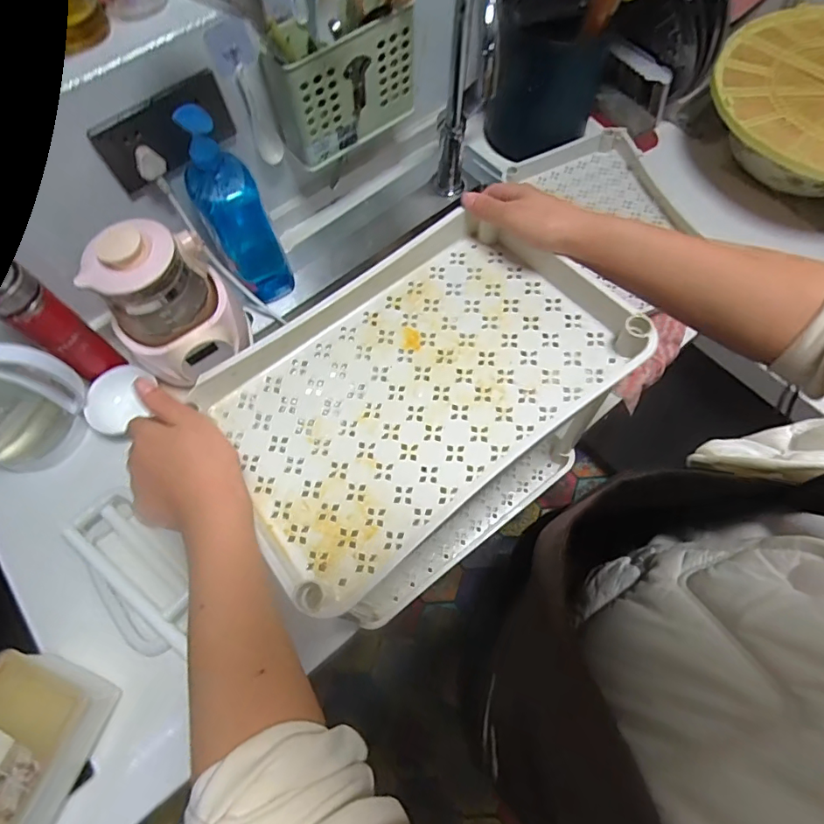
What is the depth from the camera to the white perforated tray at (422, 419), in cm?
43.4
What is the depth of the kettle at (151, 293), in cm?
67.6
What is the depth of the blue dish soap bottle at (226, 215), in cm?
70.2
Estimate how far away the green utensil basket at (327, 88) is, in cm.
71.9
